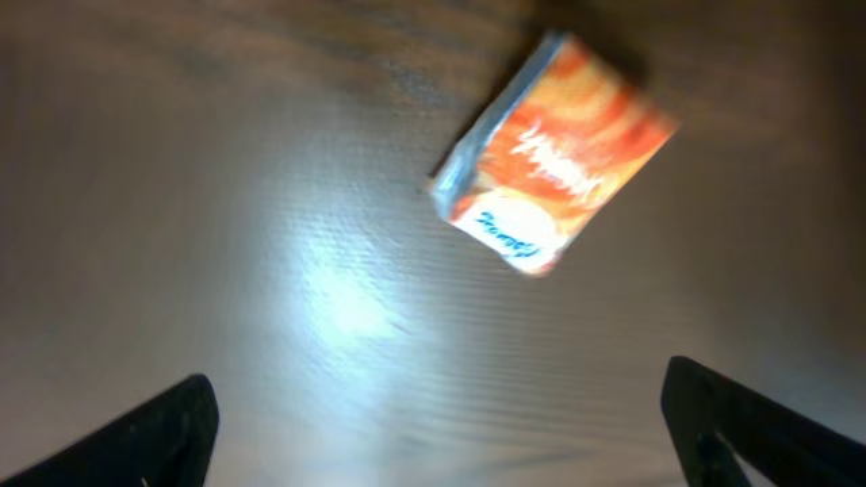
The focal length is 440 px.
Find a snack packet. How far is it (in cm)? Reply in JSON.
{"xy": [570, 130], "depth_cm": 14.6}
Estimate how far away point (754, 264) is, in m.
0.207
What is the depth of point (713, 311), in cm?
21.7
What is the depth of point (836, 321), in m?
0.223
